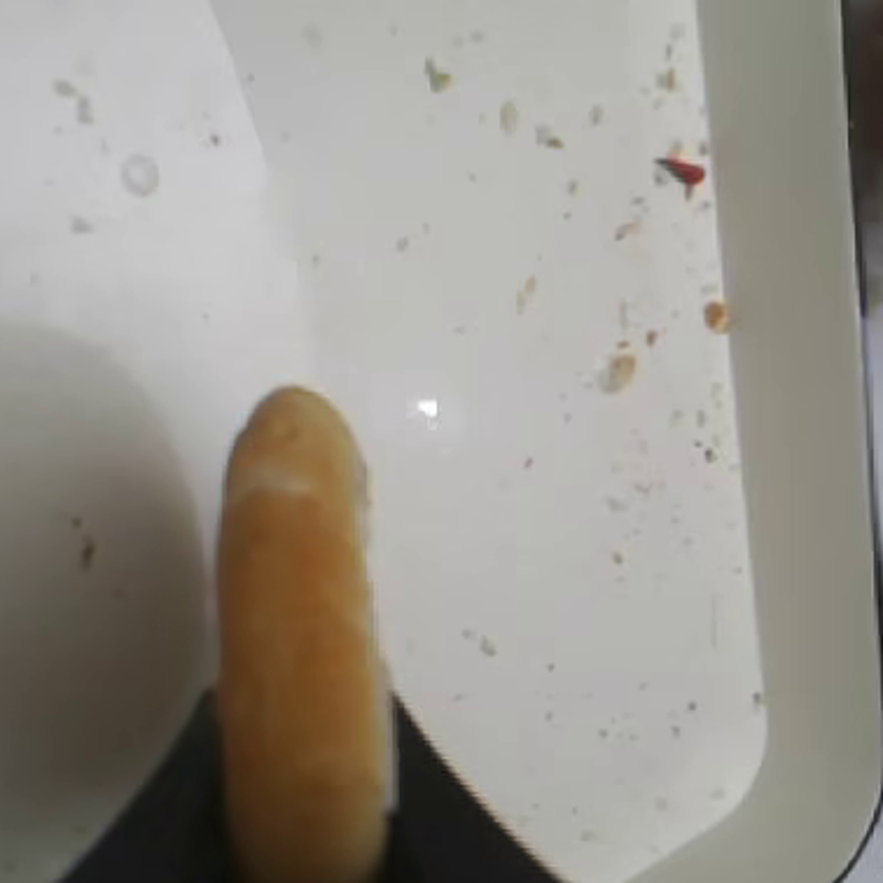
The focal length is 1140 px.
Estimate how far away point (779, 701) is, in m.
0.26
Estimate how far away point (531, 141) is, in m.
0.20
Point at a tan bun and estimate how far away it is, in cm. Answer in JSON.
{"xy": [304, 699], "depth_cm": 8.6}
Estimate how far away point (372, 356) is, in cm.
19.6
